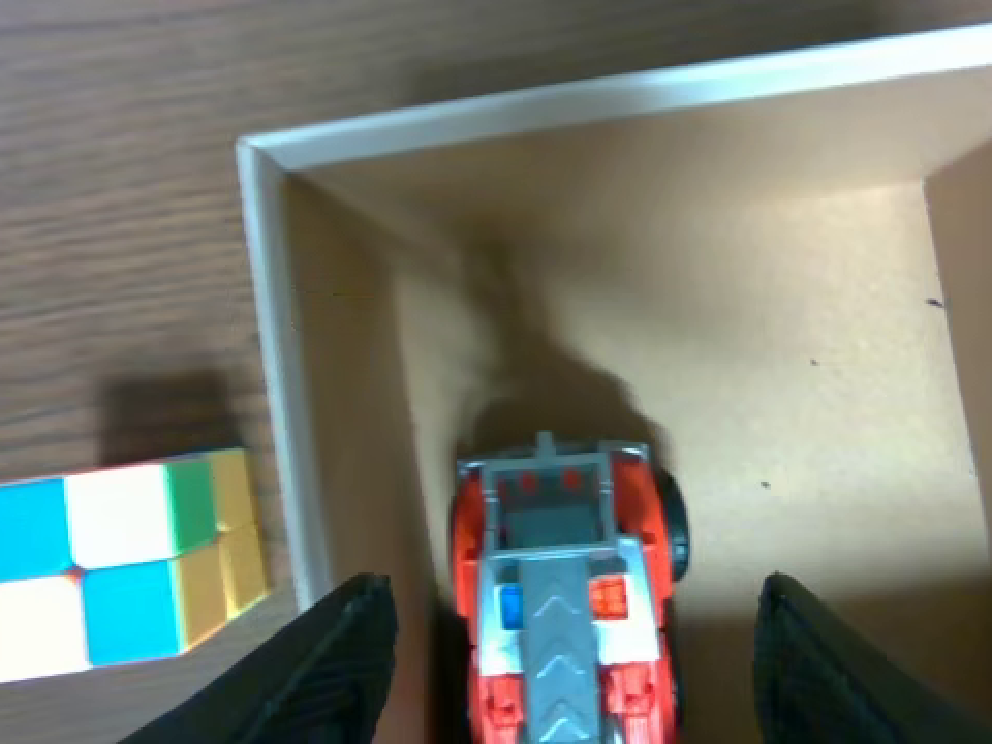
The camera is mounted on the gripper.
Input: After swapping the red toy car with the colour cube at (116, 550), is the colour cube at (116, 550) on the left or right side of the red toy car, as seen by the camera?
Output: right
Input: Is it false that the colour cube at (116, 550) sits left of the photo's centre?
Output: no
